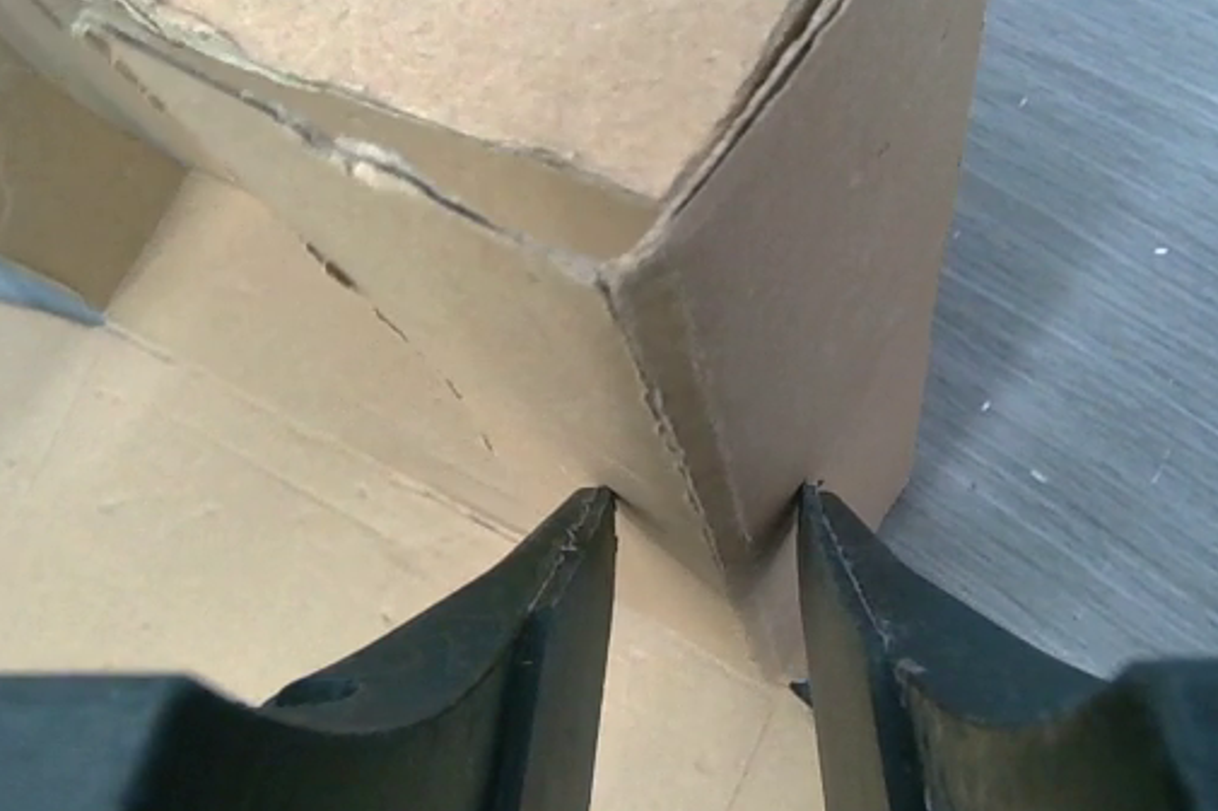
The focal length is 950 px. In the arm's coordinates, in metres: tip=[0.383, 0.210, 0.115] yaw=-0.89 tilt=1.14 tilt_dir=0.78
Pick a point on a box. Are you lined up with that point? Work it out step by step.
Box: pixel (498, 30)
Where the gripper would land, going straight down: (699, 503)
Offset right in the picture ≈ 0.003 m
Offset up in the picture ≈ 0.029 m
Picture right, in the arm's axes = (cos(yaw), sin(yaw)) = (cos(-0.89), sin(-0.89)) = (0.629, -0.777)
Picture up, in the arm's axes = (-sin(yaw), cos(yaw)) = (0.777, 0.629)
Move = offset right × picture right + offset up × picture up = 0.003 × (0.629, -0.777) + 0.029 × (0.777, 0.629) = (0.024, 0.016) m
New position = tip + move = (0.383, 0.210) + (0.024, 0.016) = (0.407, 0.226) m
Length of the move = √(0.024² + 0.016²) = 0.029 m
Lined up (within 0.02 m)? 0.029 ≥ 0.02, so no
